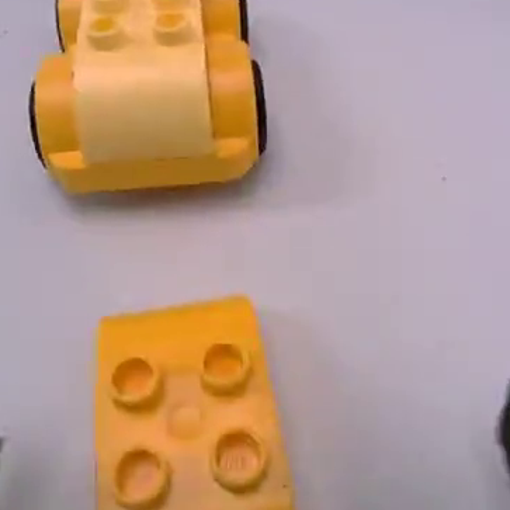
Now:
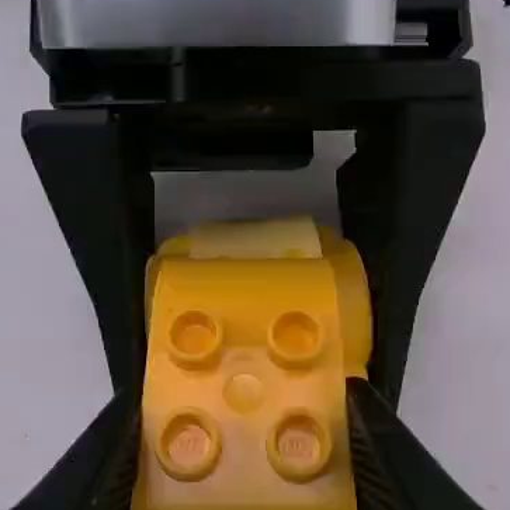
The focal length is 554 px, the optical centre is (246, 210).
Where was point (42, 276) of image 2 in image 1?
out of view
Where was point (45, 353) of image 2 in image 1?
out of view
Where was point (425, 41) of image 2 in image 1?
out of view
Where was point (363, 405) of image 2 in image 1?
on the gripper
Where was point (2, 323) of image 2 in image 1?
out of view
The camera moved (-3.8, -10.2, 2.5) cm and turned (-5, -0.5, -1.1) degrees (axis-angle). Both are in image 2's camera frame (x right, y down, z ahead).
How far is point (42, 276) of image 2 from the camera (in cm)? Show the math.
In image 1: out of view, so can't triangulate
Depth ≈ 17.4 cm
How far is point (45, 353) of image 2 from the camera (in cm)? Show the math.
In image 1: out of view, so can't triangulate
Depth ≈ 16.0 cm
